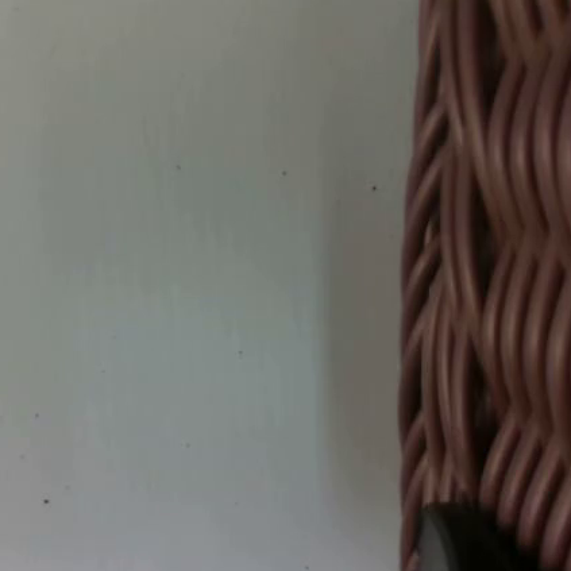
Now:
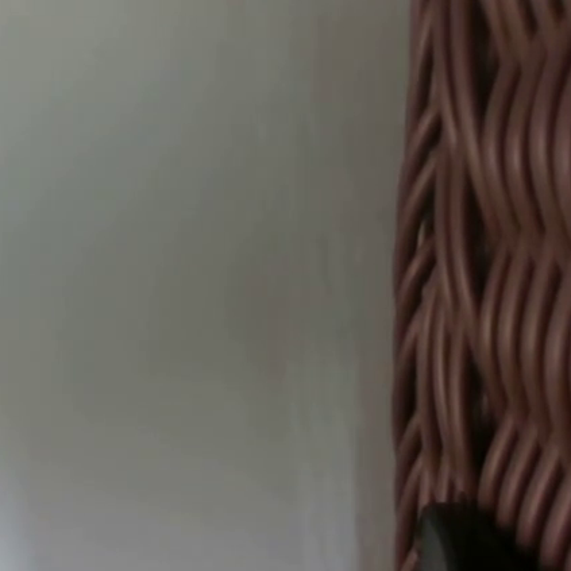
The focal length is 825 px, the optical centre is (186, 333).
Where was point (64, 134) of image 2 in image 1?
out of view
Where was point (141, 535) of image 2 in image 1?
out of view
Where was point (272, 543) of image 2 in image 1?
out of view
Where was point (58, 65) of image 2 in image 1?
out of view
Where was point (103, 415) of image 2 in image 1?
out of view
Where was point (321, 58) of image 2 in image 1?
out of view
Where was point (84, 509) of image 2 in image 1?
out of view
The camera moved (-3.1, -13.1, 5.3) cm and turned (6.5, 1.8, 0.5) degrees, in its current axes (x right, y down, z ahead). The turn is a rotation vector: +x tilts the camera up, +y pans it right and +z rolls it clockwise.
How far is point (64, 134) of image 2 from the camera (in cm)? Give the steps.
In image 1: out of view, so can't triangulate
Depth by eye ≈ 15.1 cm
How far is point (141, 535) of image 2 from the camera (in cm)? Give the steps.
In image 1: out of view, so can't triangulate
Depth by eye ≈ 16.1 cm
